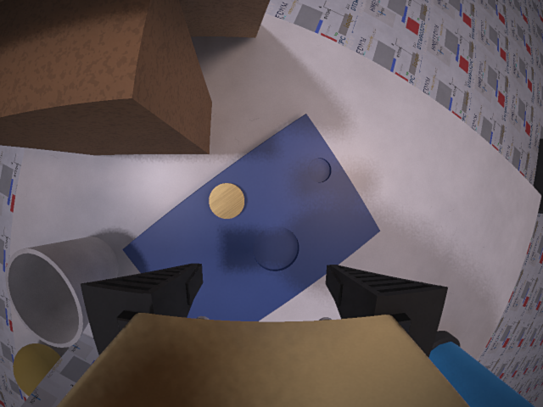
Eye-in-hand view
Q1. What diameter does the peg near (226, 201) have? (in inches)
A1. 1 inch

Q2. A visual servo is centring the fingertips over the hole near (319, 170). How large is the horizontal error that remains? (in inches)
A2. 3 inches

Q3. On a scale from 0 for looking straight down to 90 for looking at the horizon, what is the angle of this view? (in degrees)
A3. 9 deg

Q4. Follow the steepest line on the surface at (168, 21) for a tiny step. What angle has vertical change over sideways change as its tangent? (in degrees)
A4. 90 deg

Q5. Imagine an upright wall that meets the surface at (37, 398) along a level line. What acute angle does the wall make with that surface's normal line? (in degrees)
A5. 90 deg

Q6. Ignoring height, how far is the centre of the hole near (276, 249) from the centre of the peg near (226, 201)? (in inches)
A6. 2 inches

